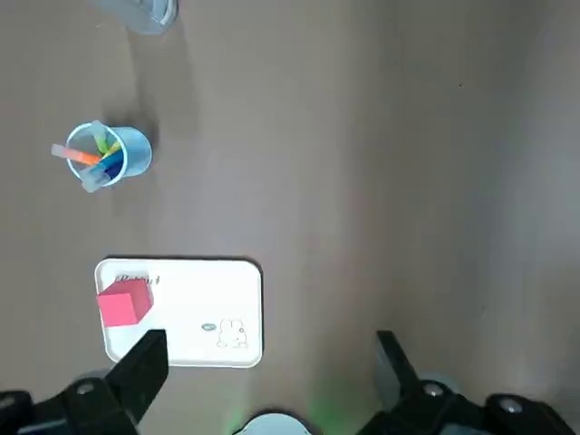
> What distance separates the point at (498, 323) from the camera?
Depth: 65.5 cm.
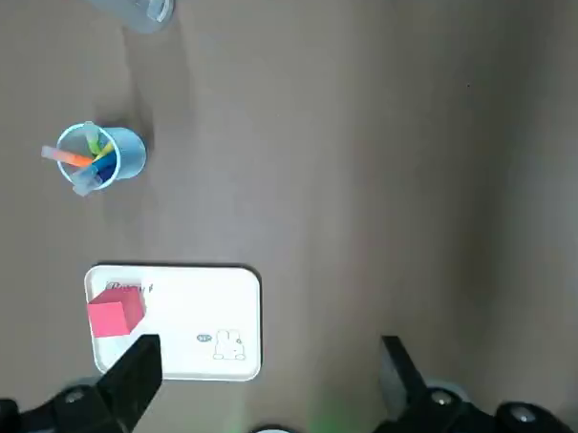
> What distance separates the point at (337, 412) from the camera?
Depth: 69.7 cm.
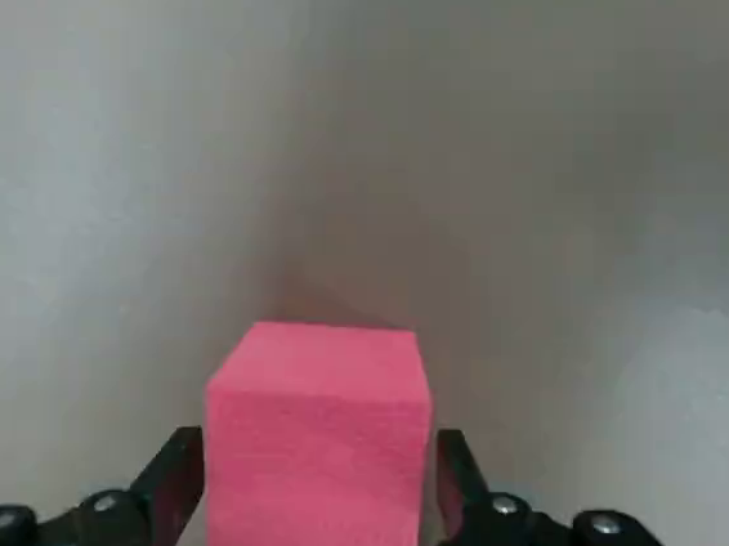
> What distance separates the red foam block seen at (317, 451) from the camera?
Depth: 12.0 cm.
